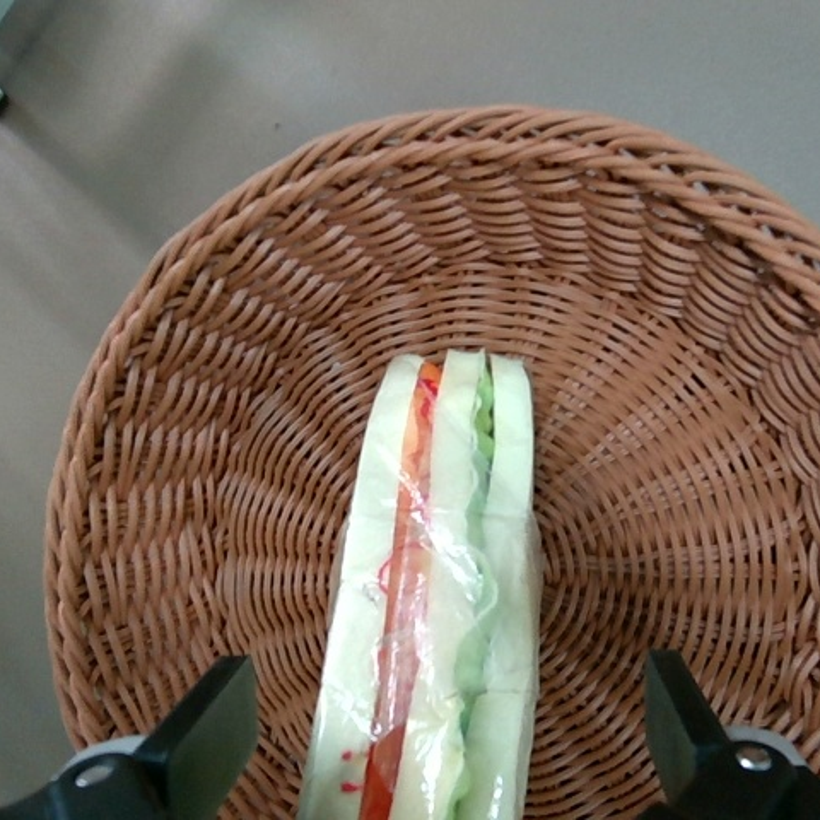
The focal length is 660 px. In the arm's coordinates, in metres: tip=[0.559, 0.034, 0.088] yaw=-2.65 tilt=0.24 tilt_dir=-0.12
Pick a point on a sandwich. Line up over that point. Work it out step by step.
Sandwich: at (436, 566)
Spot straight below the gripper: (446, 632)
Offset right in the picture: about -0.005 m
Offset up in the picture: about 0.015 m
Picture right, in the arm's axes = (cos(yaw), sin(yaw)) = (cos(-2.65), sin(-2.65)) = (-0.882, -0.472)
Picture up, in the arm's axes = (-sin(yaw), cos(yaw)) = (0.472, -0.882)
Move = offset right * picture right + offset up * picture up = -0.005 * (-0.882, -0.472) + 0.015 * (0.472, -0.882) = (0.011, -0.011) m
Target = tip + move = (0.559, 0.034) + (0.011, -0.011) = (0.570, 0.023) m
Distance to move = sqrt(0.011^2 + (-0.011)^2) = 0.016 m
Already lined up (within 0.02 m)? 0.016 < 0.02, so yes
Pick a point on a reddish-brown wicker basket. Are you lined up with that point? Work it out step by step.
Reddish-brown wicker basket: at (747, 429)
Spot straight below the gripper: (446, 632)
Offset right in the picture: about 0.084 m
Offset up in the picture: about 0.047 m
Picture right, in the arm's axes = (cos(yaw), sin(yaw)) = (cos(-2.65), sin(-2.65)) = (-0.882, -0.472)
Picture up, in the arm's axes = (-sin(yaw), cos(yaw)) = (0.472, -0.882)
Move = offset right * picture right + offset up * picture up = 0.084 * (-0.882, -0.472) + 0.047 * (0.472, -0.882) = (-0.052, -0.081) m
Target = tip + move = (0.559, 0.034) + (-0.052, -0.081) = (0.507, -0.047) m
Distance to move = sqrt((-0.052)^2 + (-0.081)^2) = 0.096 m
Lined up (within 0.02 m)? 0.096 >= 0.02, so no
